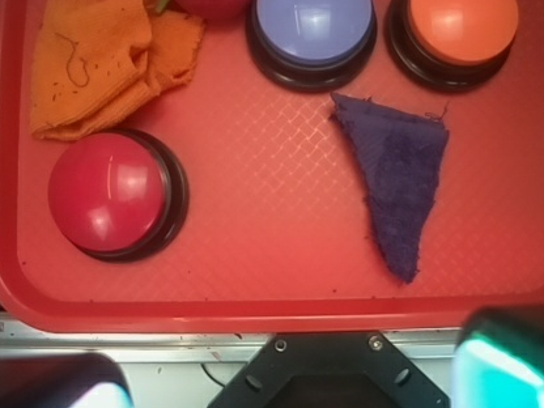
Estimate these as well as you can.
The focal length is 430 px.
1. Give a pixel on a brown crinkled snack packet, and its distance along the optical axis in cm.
Not in view.
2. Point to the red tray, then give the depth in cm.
293,283, 30cm
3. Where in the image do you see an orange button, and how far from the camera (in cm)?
462,20, 28cm
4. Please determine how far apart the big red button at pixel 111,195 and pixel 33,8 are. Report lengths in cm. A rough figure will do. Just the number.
18
